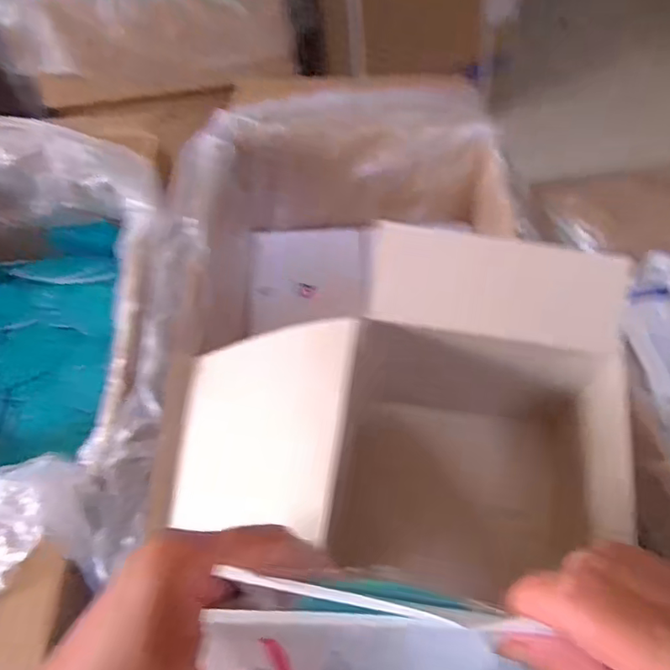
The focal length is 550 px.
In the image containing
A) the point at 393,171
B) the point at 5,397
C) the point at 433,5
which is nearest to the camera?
the point at 5,397

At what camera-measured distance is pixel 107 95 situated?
4.649 ft

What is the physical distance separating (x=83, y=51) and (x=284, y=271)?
2.436ft

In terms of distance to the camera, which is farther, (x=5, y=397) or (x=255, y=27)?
(x=255, y=27)

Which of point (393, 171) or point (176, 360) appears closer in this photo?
point (176, 360)

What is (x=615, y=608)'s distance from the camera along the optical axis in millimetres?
170

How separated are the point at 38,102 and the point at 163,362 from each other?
106.7 cm

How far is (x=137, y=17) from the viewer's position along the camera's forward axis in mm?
1321

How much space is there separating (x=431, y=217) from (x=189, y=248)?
1.517 ft

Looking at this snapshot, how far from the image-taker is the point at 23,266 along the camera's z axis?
907 mm

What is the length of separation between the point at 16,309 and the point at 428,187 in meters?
0.686

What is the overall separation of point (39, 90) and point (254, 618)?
148.3 cm

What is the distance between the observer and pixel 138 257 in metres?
0.751

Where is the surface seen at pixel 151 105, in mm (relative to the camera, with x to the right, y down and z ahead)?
(-357, -451, 1195)

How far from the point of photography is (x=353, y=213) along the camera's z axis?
1.024 m

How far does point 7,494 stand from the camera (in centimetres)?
48.6

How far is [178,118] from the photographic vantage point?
1134 millimetres

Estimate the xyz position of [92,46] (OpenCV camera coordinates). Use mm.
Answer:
(-525, -627, 1349)

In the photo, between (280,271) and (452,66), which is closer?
(280,271)

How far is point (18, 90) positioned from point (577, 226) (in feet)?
4.178

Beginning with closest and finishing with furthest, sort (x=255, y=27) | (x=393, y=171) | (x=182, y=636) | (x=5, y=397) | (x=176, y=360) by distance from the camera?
(x=182, y=636) → (x=176, y=360) → (x=5, y=397) → (x=393, y=171) → (x=255, y=27)

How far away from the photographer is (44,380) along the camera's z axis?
2.939 feet

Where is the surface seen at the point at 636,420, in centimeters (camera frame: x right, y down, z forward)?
(32.9, 9.4, 55.9)
